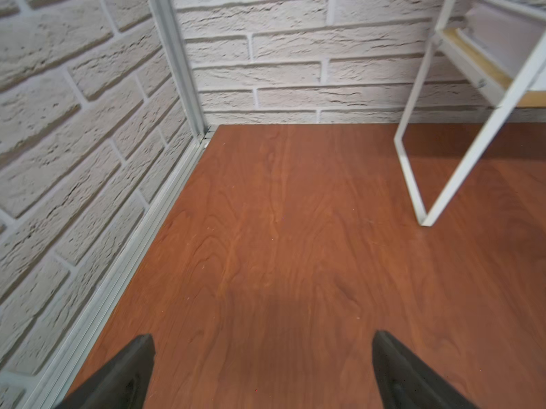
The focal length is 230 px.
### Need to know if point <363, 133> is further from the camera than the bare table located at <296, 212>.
yes

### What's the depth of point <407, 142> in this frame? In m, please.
~0.446 metres

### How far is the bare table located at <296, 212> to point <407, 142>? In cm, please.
~26.6 centimetres

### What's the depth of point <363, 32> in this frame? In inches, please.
~16.8 inches

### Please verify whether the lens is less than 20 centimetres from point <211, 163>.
no

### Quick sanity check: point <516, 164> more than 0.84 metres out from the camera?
no

